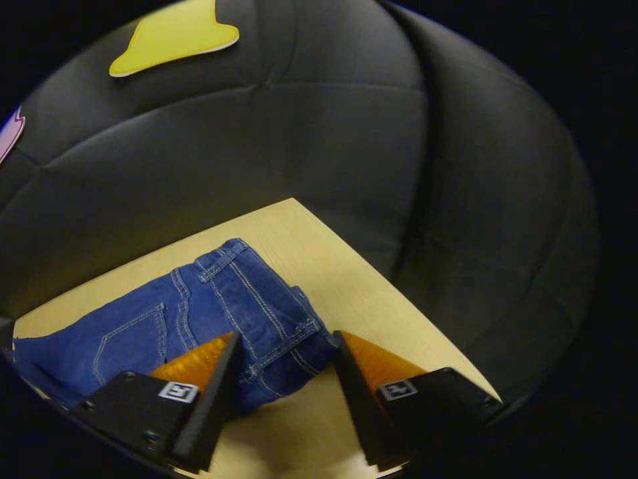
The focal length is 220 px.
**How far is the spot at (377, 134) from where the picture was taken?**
Somewhere near 30.7 centimeters.

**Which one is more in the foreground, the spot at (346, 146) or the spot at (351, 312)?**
The spot at (351, 312), I think.

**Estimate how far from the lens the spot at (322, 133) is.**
About 26.0 centimeters.

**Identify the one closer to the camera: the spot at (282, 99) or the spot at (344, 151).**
Should be the spot at (282, 99).

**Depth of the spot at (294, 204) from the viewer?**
Somewhere near 31.5 centimeters.

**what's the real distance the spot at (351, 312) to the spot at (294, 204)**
My estimate is 19.9 centimeters.

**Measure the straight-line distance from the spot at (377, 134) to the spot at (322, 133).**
Around 11.0 centimeters.

